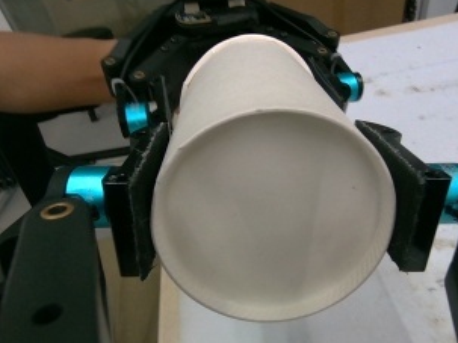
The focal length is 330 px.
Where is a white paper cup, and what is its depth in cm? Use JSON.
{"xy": [274, 200], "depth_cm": 7.1}
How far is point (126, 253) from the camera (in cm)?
7.8
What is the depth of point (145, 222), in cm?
8.0
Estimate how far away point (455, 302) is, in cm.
7.3
